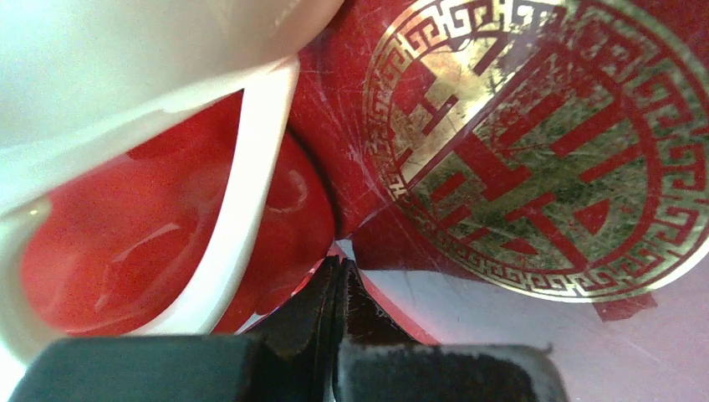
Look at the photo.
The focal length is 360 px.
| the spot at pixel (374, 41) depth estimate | 0.074 m |
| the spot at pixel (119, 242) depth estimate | 0.083 m |
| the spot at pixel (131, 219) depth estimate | 0.084 m |
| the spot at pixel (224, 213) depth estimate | 0.080 m |
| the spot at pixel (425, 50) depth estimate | 0.067 m |
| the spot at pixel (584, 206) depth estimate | 0.064 m |
